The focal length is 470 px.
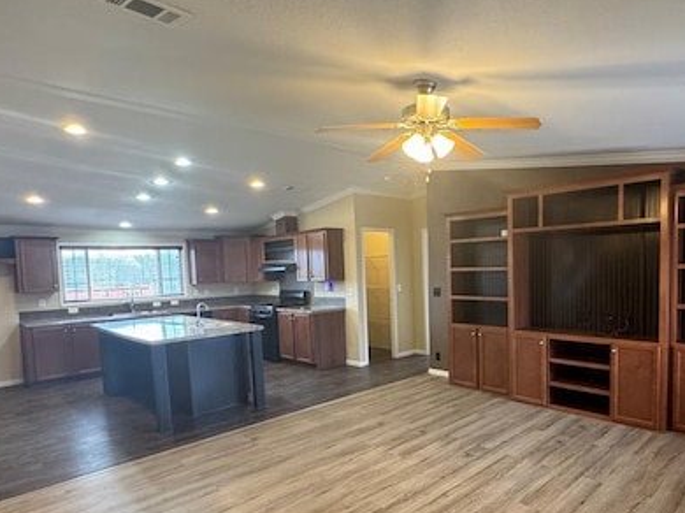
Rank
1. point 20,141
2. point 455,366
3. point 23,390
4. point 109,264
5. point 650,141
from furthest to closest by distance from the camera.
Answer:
1. point 109,264
2. point 23,390
3. point 455,366
4. point 20,141
5. point 650,141

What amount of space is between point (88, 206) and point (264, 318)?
3007mm

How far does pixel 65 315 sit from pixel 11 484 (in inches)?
174

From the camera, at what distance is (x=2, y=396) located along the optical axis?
656 centimetres

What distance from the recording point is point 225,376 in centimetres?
524

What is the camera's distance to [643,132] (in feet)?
11.7

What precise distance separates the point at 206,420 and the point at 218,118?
2.94 meters

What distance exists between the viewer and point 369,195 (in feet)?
24.6

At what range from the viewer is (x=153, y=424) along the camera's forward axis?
490 cm

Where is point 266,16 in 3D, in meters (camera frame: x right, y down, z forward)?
(-0.32, -1.05, 2.25)

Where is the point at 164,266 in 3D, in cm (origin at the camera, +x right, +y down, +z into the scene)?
(-310, 22, 888)

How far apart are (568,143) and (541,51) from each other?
2.16 meters

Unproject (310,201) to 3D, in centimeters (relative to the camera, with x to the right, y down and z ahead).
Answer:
(-47, -86, 784)

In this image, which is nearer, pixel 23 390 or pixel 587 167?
pixel 587 167

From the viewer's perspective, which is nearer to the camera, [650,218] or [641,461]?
[641,461]

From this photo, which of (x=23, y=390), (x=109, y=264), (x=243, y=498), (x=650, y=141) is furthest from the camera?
(x=109, y=264)

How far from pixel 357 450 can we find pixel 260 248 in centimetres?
568

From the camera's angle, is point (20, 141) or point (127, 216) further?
point (127, 216)

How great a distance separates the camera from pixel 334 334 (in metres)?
7.35

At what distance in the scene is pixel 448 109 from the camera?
3.18 m

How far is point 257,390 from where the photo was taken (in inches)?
206

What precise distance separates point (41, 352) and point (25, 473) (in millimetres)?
3747

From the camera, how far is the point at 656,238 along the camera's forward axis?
4.14 meters
